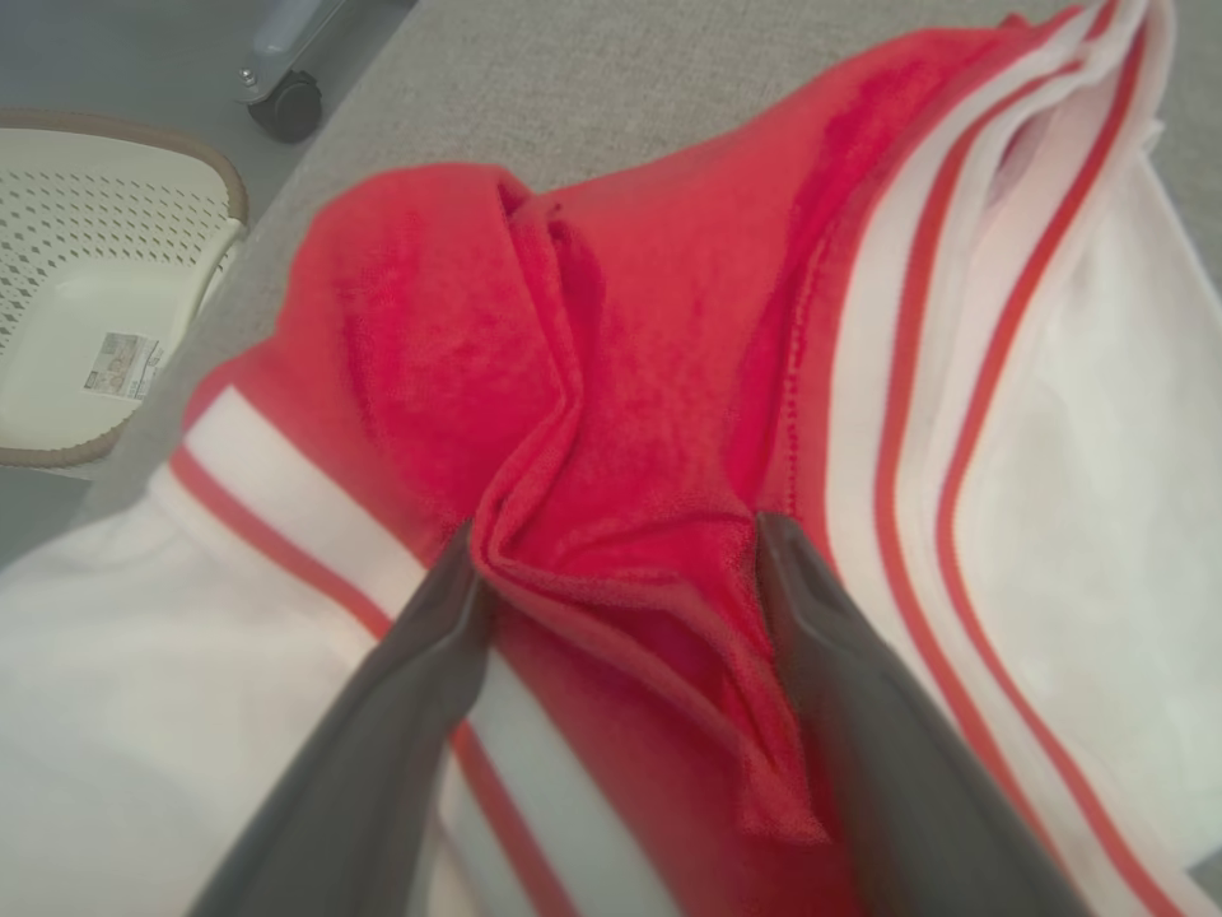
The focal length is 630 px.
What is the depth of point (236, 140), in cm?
63.9
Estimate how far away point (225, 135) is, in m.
0.640
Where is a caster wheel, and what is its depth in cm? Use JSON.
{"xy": [288, 106], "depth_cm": 56.9}
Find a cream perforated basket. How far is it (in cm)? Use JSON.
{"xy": [17, 331], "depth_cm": 50.8}
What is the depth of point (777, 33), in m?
0.177
